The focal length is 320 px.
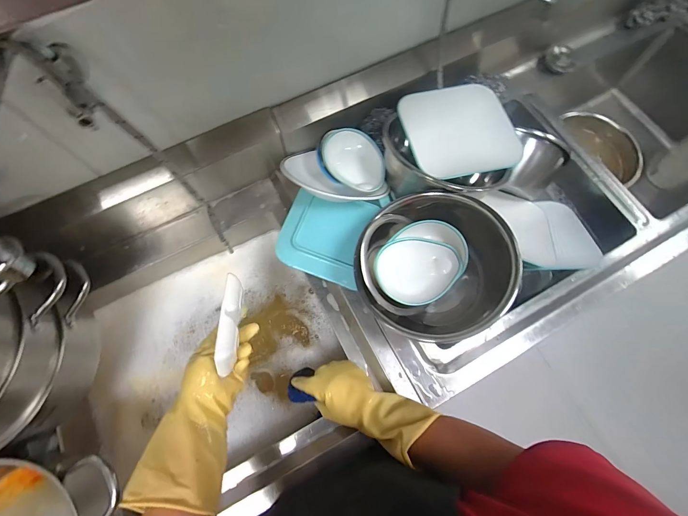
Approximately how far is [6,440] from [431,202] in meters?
0.79

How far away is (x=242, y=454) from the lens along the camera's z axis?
24.57 inches

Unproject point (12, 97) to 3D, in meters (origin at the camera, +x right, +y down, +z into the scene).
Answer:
(-0.427, -0.207, 0.398)

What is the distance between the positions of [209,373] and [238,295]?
0.391 ft

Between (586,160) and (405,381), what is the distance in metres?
0.64

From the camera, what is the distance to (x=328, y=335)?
2.295 ft

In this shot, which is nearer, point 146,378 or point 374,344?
point 374,344

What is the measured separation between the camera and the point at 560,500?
297mm

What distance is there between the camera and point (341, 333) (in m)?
0.60

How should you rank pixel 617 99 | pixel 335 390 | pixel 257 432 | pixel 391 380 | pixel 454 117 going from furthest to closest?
pixel 617 99 → pixel 454 117 → pixel 257 432 → pixel 391 380 → pixel 335 390

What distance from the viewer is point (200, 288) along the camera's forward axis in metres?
0.72

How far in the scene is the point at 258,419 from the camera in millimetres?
652

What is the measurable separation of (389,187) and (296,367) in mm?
431

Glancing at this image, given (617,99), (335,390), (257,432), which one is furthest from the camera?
(617,99)

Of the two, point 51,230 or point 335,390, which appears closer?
point 335,390

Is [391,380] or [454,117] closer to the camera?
[391,380]

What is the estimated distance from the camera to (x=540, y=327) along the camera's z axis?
2.015ft

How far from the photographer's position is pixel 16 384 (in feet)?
1.52

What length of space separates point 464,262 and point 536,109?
0.51m

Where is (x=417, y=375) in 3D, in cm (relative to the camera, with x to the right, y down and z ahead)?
(13.1, 21.1, 57.3)

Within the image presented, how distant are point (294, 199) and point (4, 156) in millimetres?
439

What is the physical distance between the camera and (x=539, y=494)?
1.009ft

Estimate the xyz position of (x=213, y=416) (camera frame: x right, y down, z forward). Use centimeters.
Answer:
(-17.4, 21.1, 41.9)
